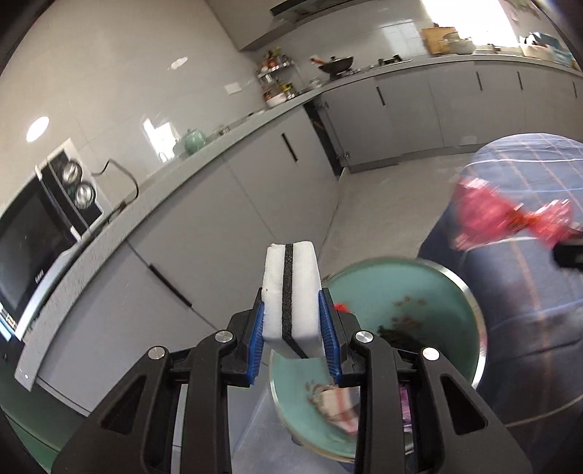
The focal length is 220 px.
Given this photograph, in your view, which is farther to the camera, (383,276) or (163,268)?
(163,268)

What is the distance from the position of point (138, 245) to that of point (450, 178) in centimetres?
165.1

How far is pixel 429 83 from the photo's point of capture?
105.8 cm

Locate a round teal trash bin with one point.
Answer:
(448, 288)

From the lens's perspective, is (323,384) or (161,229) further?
(161,229)

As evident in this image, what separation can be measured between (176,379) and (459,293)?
0.762ft

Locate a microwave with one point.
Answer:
[33,233]

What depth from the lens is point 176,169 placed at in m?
0.48

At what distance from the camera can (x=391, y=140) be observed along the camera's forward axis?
1490mm

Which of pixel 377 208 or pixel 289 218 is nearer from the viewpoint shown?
pixel 289 218

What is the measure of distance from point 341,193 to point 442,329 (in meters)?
1.42

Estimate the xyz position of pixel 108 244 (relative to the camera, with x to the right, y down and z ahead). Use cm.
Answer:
(-36.6, 0.9, 33.6)

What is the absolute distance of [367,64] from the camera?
1.50 meters

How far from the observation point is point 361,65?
1.53 metres

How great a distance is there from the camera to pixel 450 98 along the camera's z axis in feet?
3.47

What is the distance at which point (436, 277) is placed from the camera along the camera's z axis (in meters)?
0.20

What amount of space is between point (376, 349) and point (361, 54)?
2287 mm

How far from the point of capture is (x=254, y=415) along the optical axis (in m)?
0.65

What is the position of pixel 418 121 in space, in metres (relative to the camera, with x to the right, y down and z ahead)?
(0.934, -0.872, 1.302)
